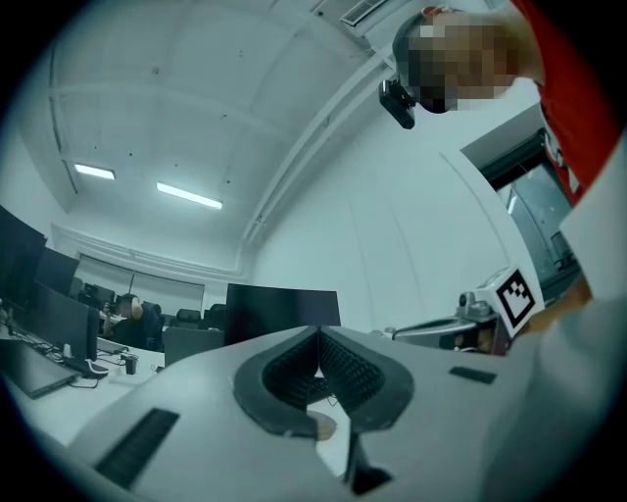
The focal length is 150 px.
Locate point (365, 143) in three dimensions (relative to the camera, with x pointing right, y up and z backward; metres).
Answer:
(0.530, 1.092, -1.269)

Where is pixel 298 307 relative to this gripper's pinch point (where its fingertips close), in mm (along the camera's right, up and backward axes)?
(-88, -239, -619)

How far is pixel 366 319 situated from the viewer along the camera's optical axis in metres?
0.921

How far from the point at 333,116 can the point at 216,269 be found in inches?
135.83

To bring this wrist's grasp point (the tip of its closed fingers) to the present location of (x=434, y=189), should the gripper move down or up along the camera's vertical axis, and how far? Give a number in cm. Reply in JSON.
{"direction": "up", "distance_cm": 42.3}

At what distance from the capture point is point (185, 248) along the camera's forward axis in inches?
107.80

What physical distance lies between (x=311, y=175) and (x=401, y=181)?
1.478 metres

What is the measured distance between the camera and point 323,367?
0.094m

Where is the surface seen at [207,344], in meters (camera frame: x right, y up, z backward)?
(-0.463, -0.410, -0.496)

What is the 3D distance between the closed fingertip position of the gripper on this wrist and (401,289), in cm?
86.6

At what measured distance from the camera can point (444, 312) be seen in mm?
567

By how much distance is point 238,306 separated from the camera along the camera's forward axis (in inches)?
22.64

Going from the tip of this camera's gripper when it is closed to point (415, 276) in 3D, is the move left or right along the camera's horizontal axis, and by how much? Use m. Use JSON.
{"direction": "right", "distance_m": 0.571}

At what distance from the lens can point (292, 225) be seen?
2.192m

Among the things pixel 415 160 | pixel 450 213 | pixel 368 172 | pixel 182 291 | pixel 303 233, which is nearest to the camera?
pixel 450 213

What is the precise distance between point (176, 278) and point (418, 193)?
14.861ft

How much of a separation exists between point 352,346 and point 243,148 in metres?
2.797

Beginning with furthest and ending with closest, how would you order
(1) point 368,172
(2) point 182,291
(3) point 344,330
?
(2) point 182,291
(1) point 368,172
(3) point 344,330

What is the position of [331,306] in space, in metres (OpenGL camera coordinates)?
(0.106, -0.334, -0.847)

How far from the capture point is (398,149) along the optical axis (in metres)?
0.956

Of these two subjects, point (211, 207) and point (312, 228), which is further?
point (211, 207)

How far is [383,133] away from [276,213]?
2.306 m

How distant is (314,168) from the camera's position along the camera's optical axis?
6.705 ft

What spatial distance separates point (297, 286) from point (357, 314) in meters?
0.870

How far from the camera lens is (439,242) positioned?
663mm

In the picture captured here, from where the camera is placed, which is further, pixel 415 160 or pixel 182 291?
pixel 182 291

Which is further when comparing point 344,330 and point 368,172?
point 368,172
